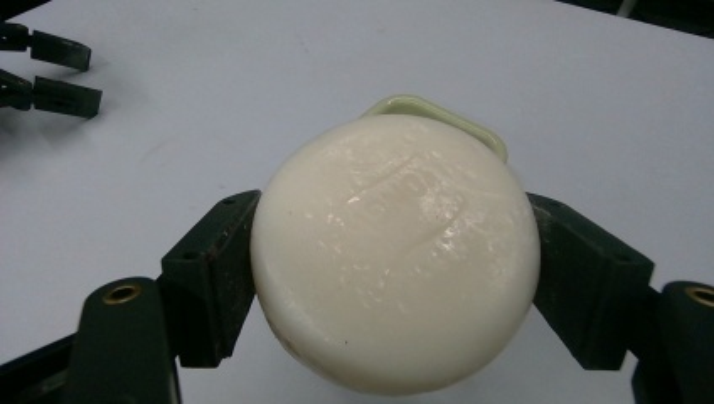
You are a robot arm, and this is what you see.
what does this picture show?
A dark gripper holding a round, cream-coloured bar that looks like soap above a light grey surface.
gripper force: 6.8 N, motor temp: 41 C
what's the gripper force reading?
6.8 N
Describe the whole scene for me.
A two-jaw dark gripper is holding a round, off-white bar that looks like soap, with worn markings on its top face. Behind it, a pale green rounded edge of another object sticks out over a plain light grey surface. Part of another dark gripper-like mechanism shows at the upper left.
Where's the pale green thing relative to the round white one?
The pale green object is partly hidden behind or under the round white one.
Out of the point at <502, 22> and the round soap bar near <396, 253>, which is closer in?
The nearer one is the round soap bar near <396, 253>.
